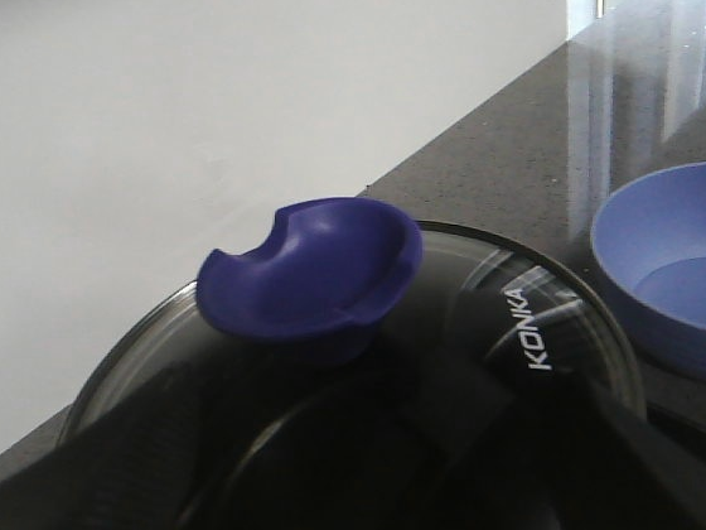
Is the light blue bowl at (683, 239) less than 50 cm away from the gripper tips or not?
[A] No
[B] Yes
Answer: B
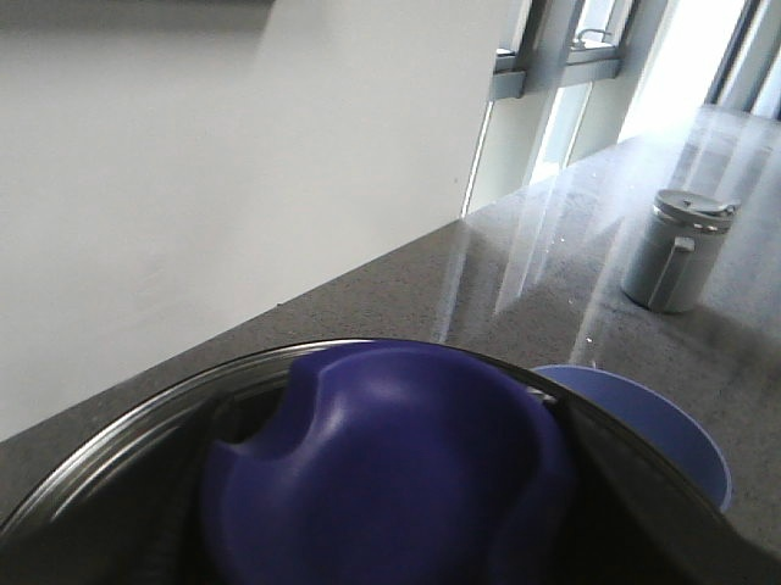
Is the light blue bowl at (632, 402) less than 28 cm away from the gripper tips or not?
[A] Yes
[B] No
Answer: B
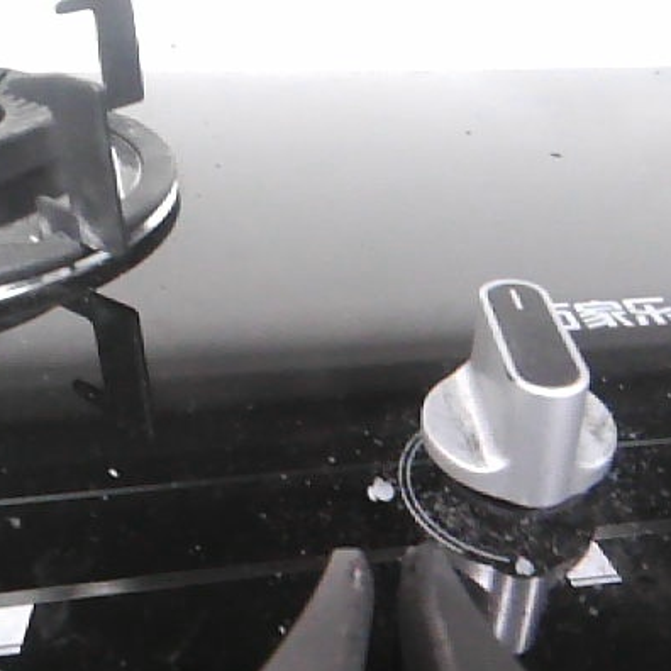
Is the silver knob at (514, 424) less than 3 cm away from the gripper tips or not?
[A] No
[B] Yes
Answer: A
